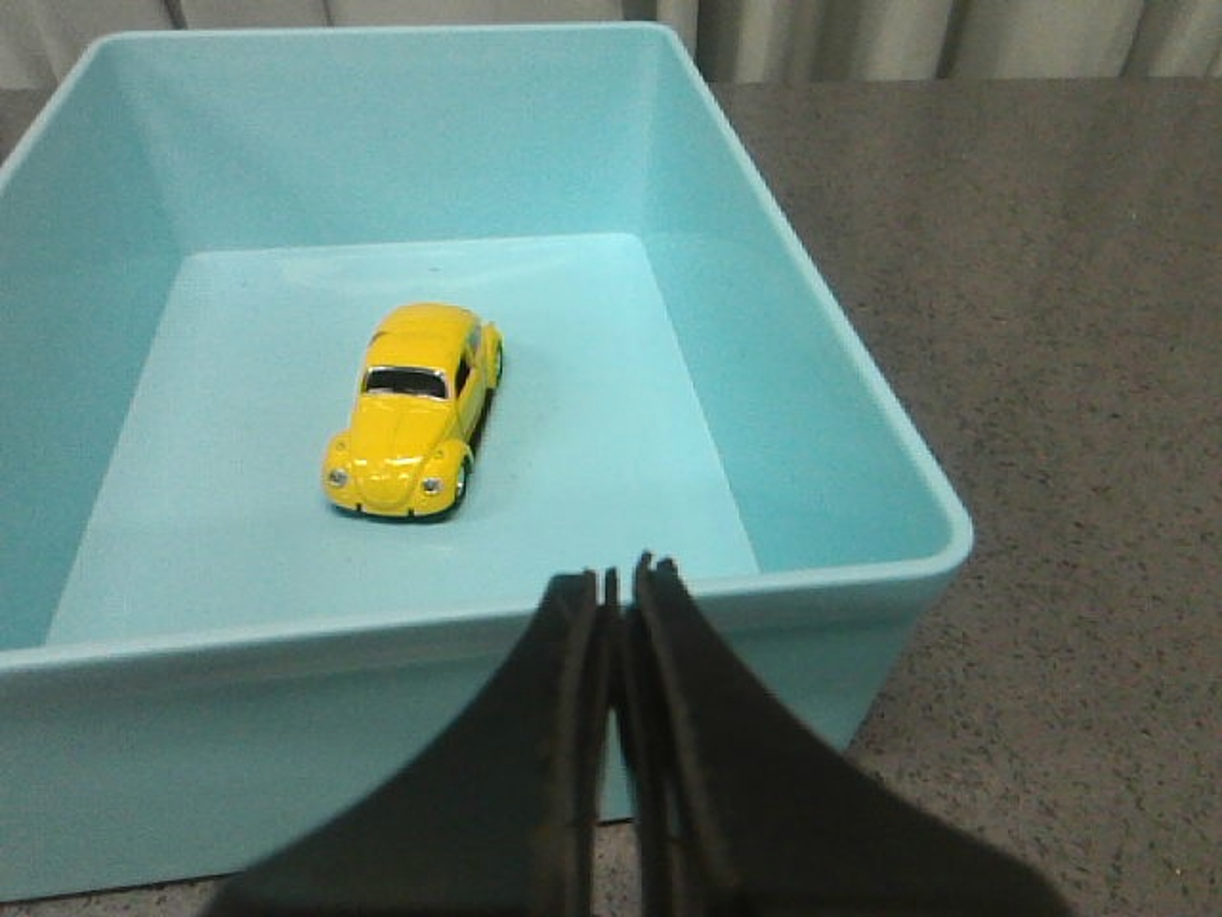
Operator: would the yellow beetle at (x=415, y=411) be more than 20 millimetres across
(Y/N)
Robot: Y
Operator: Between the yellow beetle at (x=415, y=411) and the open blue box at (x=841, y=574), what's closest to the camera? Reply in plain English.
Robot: The nearer to the camera, of the yellow beetle at (x=415, y=411) and the open blue box at (x=841, y=574), is the open blue box.
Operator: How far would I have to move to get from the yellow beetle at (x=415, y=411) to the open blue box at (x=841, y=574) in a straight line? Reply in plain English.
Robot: The straight-line distance between the yellow beetle at (x=415, y=411) and the open blue box at (x=841, y=574) is 18.0 centimetres.
